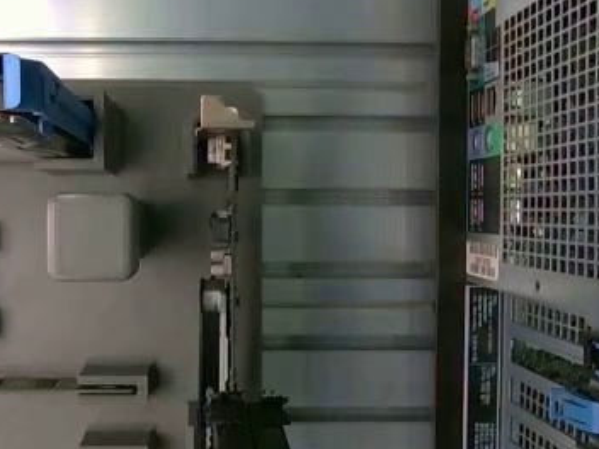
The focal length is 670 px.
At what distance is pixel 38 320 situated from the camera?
34.3cm

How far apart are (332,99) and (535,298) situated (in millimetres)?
147

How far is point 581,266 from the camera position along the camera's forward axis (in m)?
0.26

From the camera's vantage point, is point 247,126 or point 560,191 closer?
point 247,126

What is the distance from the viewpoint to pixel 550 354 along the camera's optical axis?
1.010ft

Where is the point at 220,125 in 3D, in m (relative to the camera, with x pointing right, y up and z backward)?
(-0.028, 0.035, -0.236)

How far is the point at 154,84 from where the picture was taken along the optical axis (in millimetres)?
352

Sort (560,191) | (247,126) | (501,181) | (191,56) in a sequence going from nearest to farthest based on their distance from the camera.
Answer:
(247,126) → (560,191) → (501,181) → (191,56)

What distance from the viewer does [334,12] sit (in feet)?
1.20

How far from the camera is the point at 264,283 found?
36.6 centimetres

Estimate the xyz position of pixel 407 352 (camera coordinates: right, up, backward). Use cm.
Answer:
(5.8, -7.0, -37.5)

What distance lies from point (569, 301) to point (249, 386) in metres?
0.17

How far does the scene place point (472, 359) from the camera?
1.196 ft

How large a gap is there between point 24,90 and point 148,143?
0.524ft

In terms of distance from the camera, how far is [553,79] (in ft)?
0.91

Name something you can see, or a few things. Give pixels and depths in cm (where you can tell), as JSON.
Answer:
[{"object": "graphics card", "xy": [215, 318], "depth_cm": 28.2}, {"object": "computer case", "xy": [569, 152], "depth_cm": 26.7}, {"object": "tray", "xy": [179, 176]}]

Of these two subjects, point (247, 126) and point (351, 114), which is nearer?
point (247, 126)

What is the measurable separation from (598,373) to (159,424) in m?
0.22
